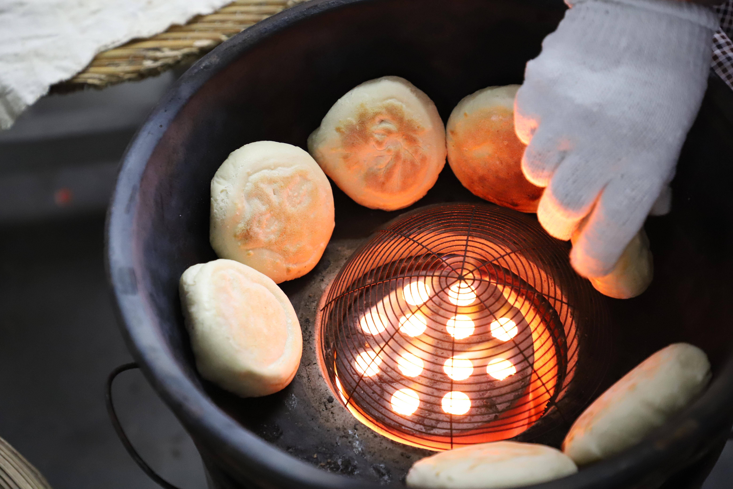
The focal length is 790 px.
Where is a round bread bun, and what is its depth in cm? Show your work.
Pixel: (638, 403)
Edges: (568, 456), (704, 353)
Apparent size = √((704 − 568)² + (456 − 353)²) = 171 px
Actual size ≈ 9.6 cm
Depth = focal length × actual size / apparent size = 790 × 9.6 / 171 = 44.4 cm
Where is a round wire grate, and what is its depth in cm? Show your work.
Pixel: (459, 327)
Edges: (320, 344), (602, 309)
Apparent size = √((602 − 320)² + (344 − 309)²) = 284 px
Actual size ≈ 20.8 cm
Depth = focal length × actual size / apparent size = 790 × 20.8 / 284 = 57.9 cm
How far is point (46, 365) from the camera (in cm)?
74.9
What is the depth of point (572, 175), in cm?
47.0
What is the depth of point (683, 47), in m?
0.477
